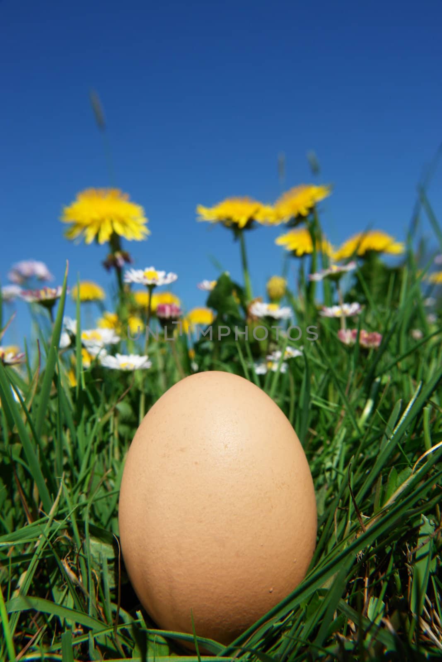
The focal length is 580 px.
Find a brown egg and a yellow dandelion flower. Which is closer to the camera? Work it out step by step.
Brown egg: at (216, 506), depth: about 12.6 cm
Yellow dandelion flower: at (105, 217), depth: about 28.3 cm
Depths: 12.6 < 28.3
Closer: brown egg
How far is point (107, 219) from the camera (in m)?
0.284
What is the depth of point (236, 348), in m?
0.245
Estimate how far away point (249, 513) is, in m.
0.126
